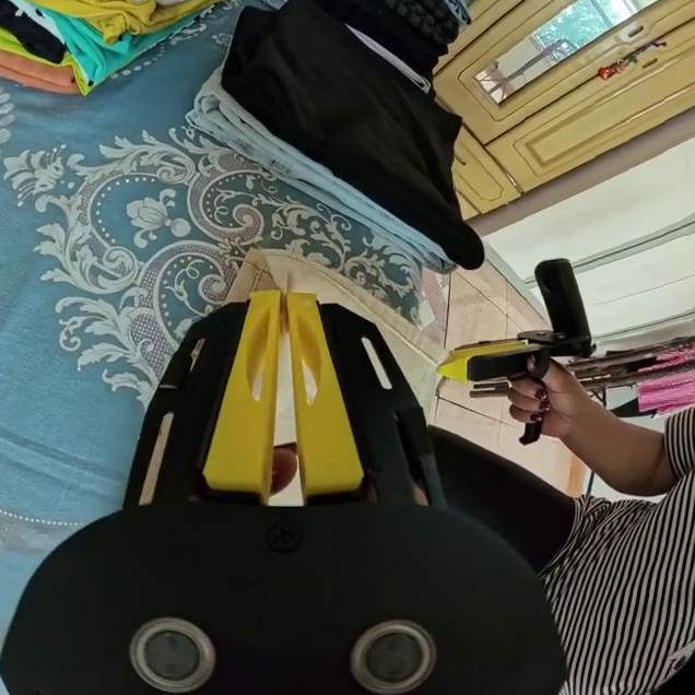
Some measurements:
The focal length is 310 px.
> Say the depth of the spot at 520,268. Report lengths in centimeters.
The spot at 520,268 sits 181.8 centimeters from the camera.
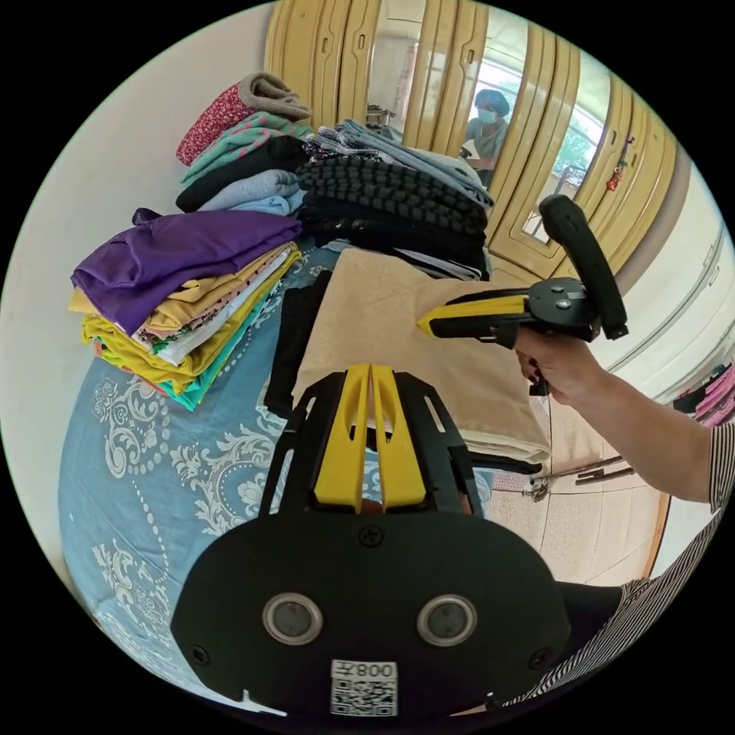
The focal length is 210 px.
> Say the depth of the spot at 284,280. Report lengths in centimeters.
The spot at 284,280 sits 42.7 centimeters from the camera.
